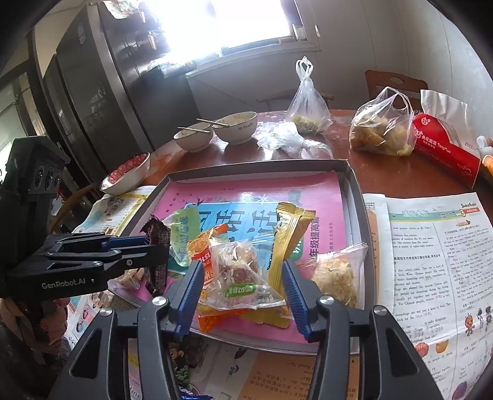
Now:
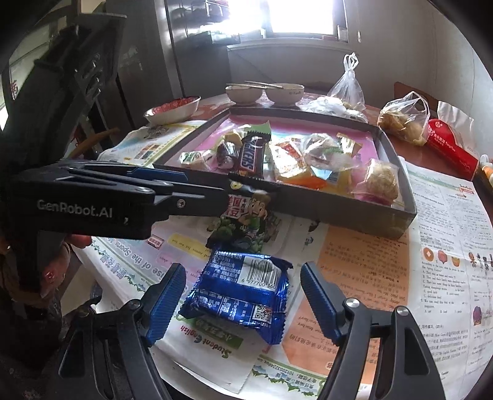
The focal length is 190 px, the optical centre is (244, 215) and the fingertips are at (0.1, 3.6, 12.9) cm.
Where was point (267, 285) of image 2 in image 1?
out of view
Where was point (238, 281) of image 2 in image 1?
out of view
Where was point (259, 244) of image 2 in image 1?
[184, 375]
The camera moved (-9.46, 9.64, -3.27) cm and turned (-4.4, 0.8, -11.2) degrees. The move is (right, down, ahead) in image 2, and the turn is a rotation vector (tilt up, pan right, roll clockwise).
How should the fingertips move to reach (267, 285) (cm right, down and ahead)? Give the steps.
Same point in image 1: out of view, so can't triangulate
Estimated depth ~ 11.8 cm
Right of the camera ~ 1.5 cm
Down from the camera ~ 4.6 cm
Offset = (right, down, depth) - fingertips = (1.5, 4.6, 11.8) - (0.1, 3.6, 12.9) = (1.4, 1.0, -1.1) cm
If I closed now, would that point be between the fingertips? yes
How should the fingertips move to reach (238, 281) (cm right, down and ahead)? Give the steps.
Same point in image 1: out of view, so can't triangulate
Estimated depth ~ 12.3 cm
Right of the camera ~ -0.4 cm
Down from the camera ~ 4.5 cm
Offset = (right, down, depth) - fingertips = (-0.4, 4.5, 12.3) - (0.1, 3.6, 12.9) = (-0.5, 0.9, -0.6) cm
If I closed now, would that point be between the fingertips? yes
